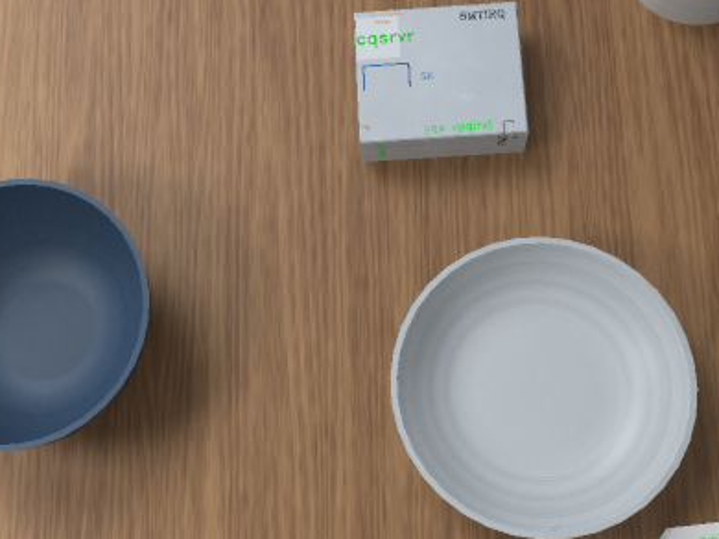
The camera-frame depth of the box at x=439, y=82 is 56.0 cm.
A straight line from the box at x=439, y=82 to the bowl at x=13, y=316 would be 25.0 cm long.
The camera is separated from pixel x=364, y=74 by 56.3 cm.
